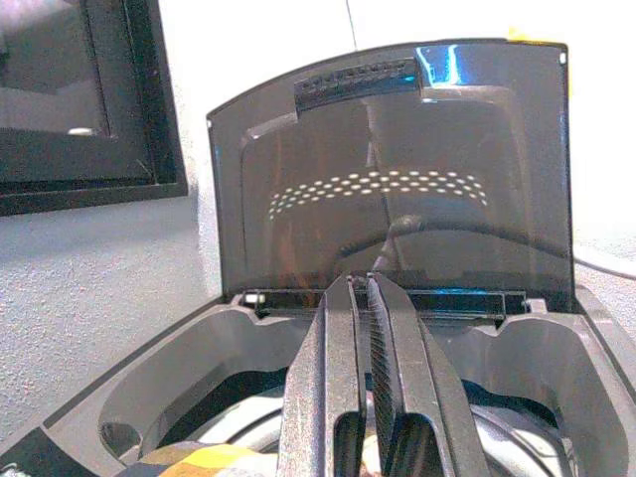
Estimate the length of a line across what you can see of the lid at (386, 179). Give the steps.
True span ≈ 41.2 cm
Edges: (216, 184), (567, 174)
Span in pixels = √((567 - 216)² + (184 - 174)²) = 351 px
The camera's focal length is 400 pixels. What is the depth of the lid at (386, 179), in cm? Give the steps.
Distance = focal length × true span / span in pixels = 400 × 41.2 / 351 = 47.0 cm
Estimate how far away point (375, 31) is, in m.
0.588
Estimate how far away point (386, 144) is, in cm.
45.5
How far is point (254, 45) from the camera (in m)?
0.651
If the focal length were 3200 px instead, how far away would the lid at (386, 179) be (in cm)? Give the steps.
Distance = focal length × true span / span in pixels = 3200 × 41.2 / 351 = 375.6 cm
